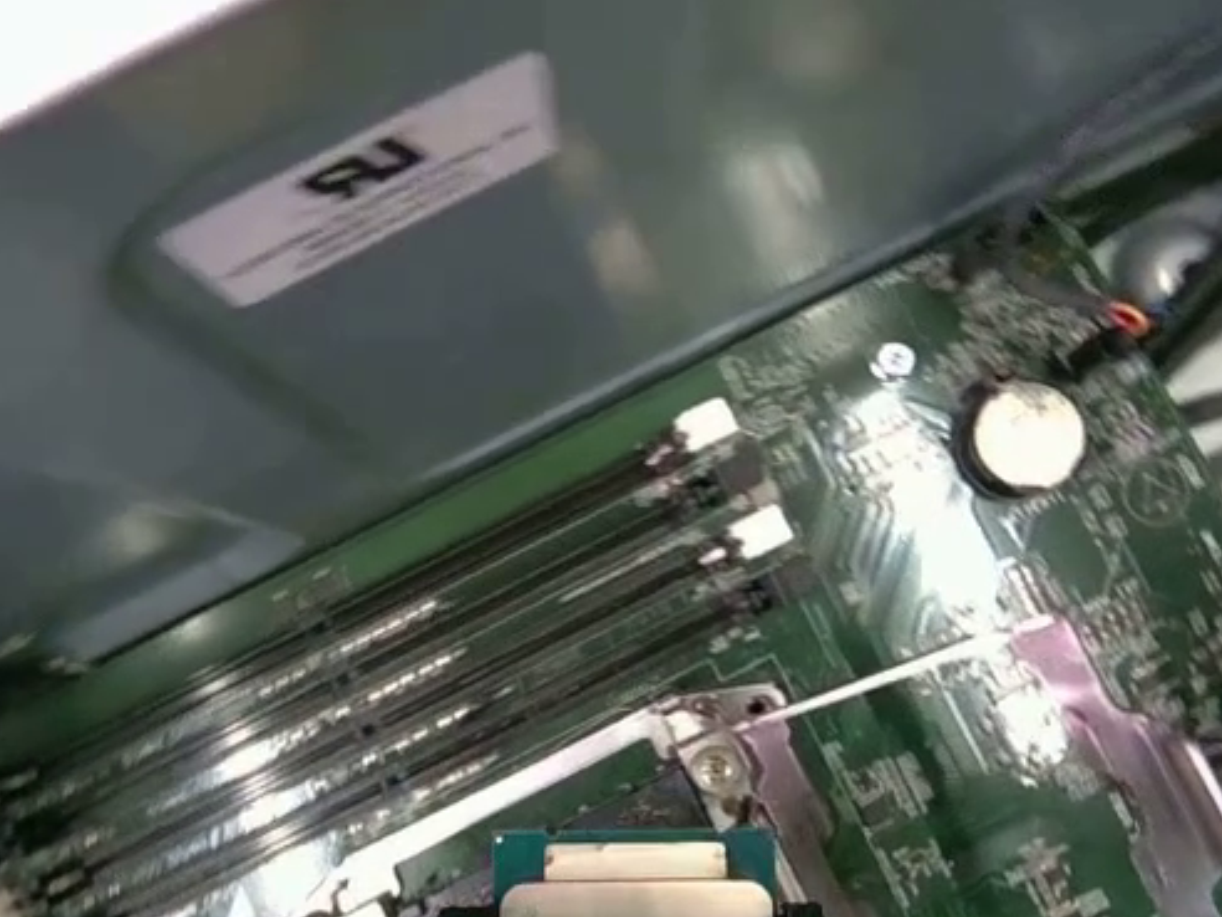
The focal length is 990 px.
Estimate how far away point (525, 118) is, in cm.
7.7
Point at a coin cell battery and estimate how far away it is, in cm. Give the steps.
Position in the image: (1027, 438)
Endpoints: (950, 438), (1089, 438)
Size in the image = 1089 - 950 = 139 px
Real size: about 2.4 cm
Distance from the camera = focal length * real size / size in the image = 990 * 2.4 / 139 = 17.1 cm
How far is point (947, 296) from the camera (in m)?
0.186
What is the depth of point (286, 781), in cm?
18.1
